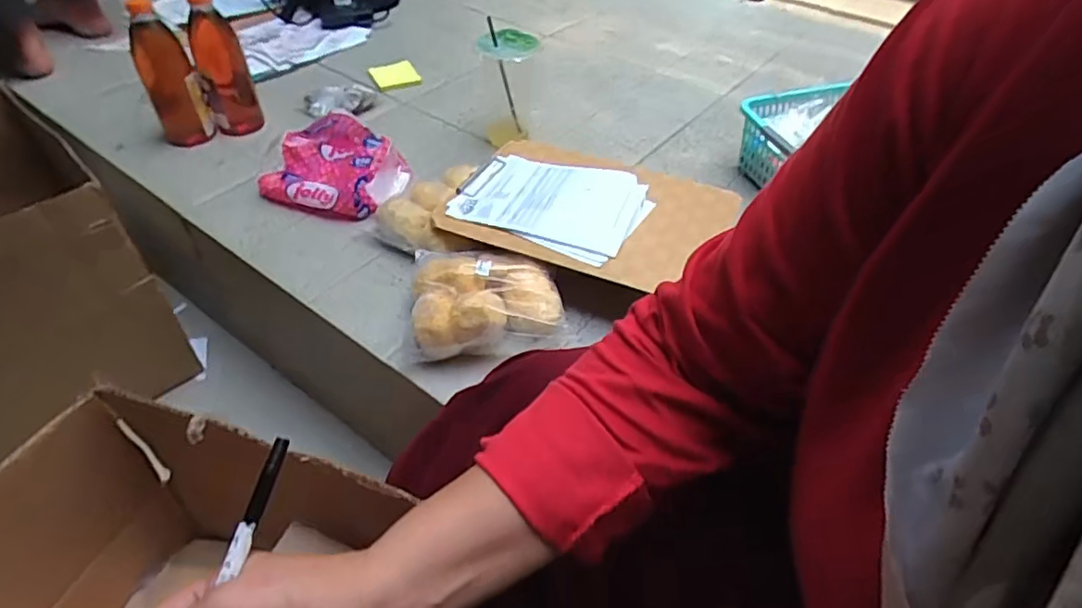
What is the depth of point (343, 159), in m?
0.779
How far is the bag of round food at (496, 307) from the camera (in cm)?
66.5
